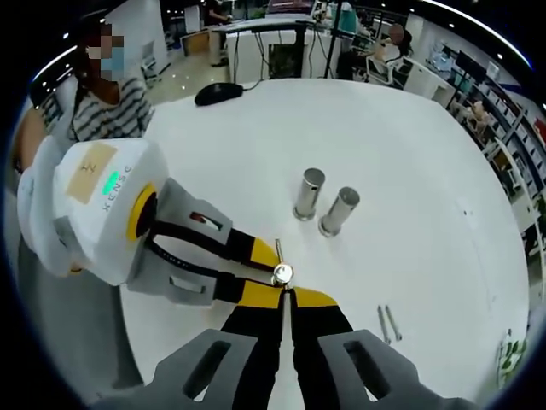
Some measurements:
the spot at pixel (210, 263) observed depth	172 millimeters
camera depth of the spot at pixel (387, 301)	157 millimeters
more remote of the spot at pixel (222, 161) and the spot at pixel (394, 143)	The spot at pixel (394, 143)
the spot at pixel (378, 254) distance from lens	183 millimeters
